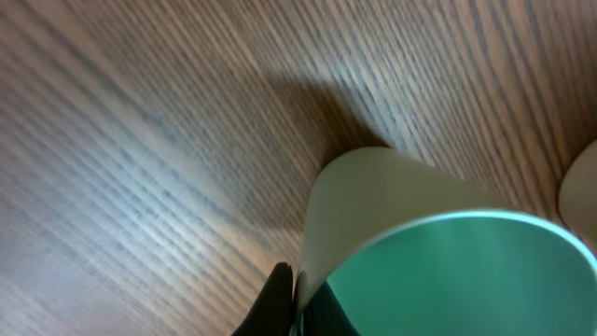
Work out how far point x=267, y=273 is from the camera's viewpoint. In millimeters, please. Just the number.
168
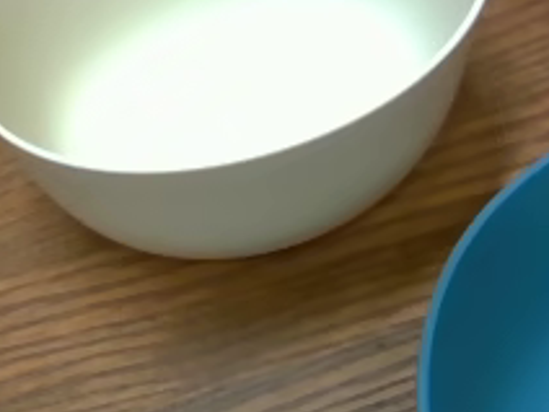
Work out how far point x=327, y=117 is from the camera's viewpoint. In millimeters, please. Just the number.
319
